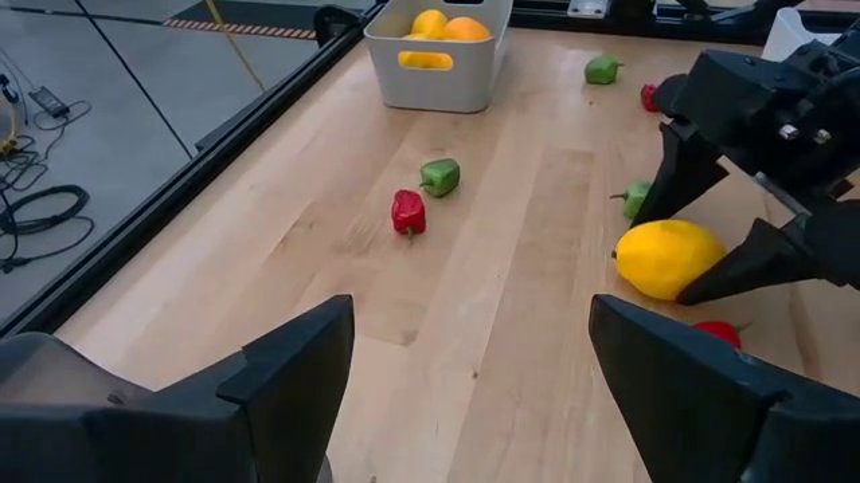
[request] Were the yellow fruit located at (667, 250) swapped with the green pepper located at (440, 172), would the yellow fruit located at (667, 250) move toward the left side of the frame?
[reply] yes
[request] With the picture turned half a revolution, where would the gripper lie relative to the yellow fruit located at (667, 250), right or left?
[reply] right
